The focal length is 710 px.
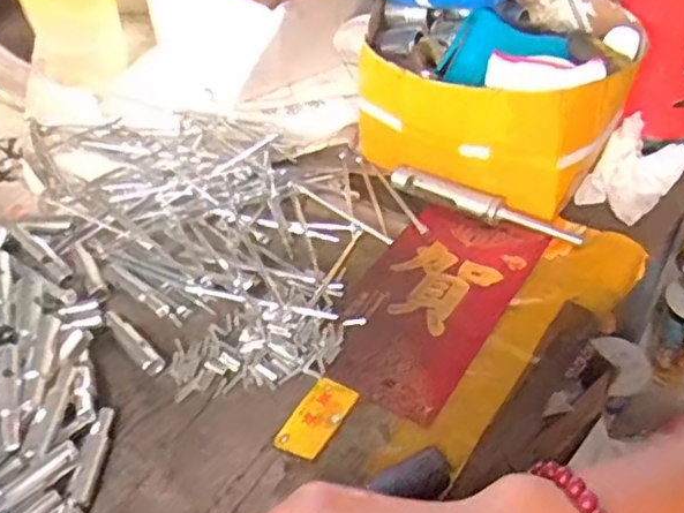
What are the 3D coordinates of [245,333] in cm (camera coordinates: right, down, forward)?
(-5.2, 4.4, 41.2)

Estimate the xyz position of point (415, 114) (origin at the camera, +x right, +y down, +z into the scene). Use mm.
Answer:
(49, -91, 454)

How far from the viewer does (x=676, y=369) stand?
3.288 feet

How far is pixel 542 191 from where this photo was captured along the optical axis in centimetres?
44.4

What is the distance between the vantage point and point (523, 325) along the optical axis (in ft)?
1.311

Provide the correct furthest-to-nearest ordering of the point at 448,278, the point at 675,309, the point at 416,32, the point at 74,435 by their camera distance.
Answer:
the point at 675,309, the point at 416,32, the point at 448,278, the point at 74,435

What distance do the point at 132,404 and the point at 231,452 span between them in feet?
0.204

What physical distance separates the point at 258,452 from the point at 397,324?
104mm

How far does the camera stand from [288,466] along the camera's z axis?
35.3 centimetres

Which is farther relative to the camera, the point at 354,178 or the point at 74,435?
the point at 354,178

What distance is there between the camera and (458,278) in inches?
16.69

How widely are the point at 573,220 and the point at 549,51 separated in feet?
0.362

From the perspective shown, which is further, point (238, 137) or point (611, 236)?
point (238, 137)

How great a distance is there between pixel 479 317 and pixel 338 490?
6.69 inches

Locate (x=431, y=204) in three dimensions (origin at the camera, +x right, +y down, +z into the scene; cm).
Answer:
(6.3, -3.5, 48.2)

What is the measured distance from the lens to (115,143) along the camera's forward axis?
21.24 inches

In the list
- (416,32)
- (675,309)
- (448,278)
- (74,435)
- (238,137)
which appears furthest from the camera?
(675,309)

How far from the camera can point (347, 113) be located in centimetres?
54.3

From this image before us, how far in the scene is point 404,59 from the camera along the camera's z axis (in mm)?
476

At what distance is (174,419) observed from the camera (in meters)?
0.380

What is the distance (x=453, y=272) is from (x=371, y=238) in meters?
0.062

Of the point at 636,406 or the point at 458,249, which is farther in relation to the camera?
the point at 636,406

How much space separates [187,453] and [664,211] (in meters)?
0.977
